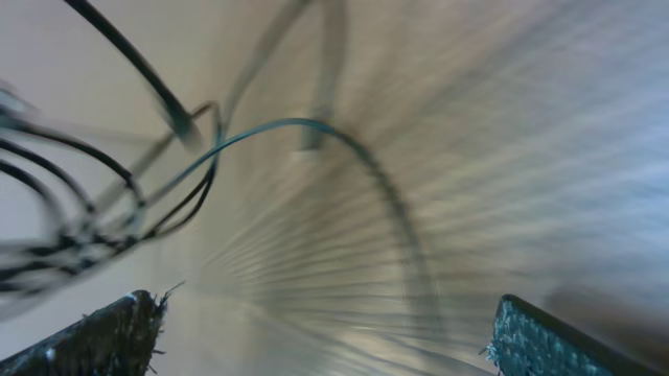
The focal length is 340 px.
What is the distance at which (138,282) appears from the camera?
88.8 centimetres

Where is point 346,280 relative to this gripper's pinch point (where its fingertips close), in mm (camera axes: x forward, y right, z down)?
(105, 9, 20)

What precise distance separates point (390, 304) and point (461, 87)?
10.7 cm

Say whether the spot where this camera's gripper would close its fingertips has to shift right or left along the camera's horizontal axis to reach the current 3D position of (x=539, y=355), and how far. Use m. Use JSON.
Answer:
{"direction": "right", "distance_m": 0.048}

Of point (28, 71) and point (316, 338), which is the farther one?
point (28, 71)

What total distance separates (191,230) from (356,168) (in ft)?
1.490

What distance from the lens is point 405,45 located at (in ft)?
0.559

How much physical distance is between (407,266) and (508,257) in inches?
1.97

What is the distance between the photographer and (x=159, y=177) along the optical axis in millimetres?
965

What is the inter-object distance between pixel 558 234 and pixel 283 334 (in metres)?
0.215

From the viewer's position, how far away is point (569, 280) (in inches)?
4.10

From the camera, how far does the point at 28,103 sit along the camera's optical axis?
0.687m

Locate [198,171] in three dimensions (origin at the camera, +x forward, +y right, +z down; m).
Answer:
(0.557, -0.220, -0.024)

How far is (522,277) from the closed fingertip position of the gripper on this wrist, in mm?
69

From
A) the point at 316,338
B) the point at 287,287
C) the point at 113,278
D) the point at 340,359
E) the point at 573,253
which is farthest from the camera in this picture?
the point at 113,278

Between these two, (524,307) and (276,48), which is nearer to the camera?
(524,307)

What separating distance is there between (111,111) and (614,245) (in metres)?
0.871

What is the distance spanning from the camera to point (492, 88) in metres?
0.129

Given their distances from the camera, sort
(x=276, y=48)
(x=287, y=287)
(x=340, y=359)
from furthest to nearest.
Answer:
(x=276, y=48) > (x=287, y=287) > (x=340, y=359)

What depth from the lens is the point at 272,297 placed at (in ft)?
0.938

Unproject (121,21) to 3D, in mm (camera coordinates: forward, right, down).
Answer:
(471, -294, -232)

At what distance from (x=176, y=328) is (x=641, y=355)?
2.326 feet

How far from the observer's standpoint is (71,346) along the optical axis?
6.4 centimetres

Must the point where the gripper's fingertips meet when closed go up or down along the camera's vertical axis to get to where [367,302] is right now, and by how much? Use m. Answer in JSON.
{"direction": "down", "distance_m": 0.028}

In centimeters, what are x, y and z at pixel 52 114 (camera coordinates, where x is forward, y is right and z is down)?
(73.9, -61.4, -15.9)

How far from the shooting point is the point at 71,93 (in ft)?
2.145

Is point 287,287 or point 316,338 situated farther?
point 287,287
